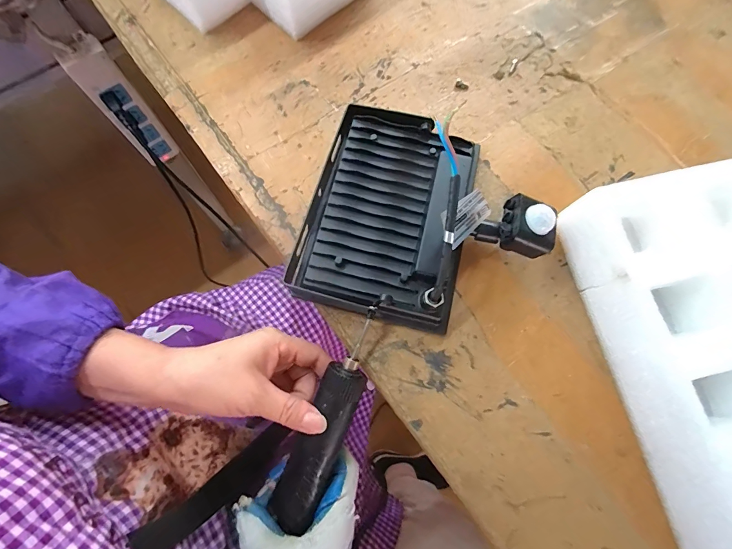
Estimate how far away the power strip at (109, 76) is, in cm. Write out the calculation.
Edges: (77, 48), (167, 161)
Actual span ≈ 23.0 cm
Apparent span = sqrt((167 - 77)^2 + (161 - 48)^2) = 144 px
Focal length ≈ 370 px
Distance = focal length * actual span / apparent span = 370 * 23.0 / 144 = 59.1 cm
